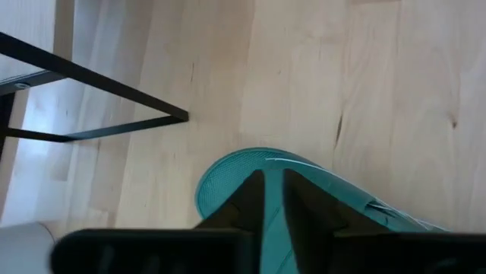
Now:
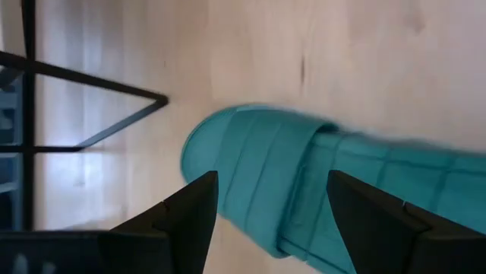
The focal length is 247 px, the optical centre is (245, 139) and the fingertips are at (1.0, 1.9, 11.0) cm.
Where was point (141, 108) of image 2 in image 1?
[152, 118]
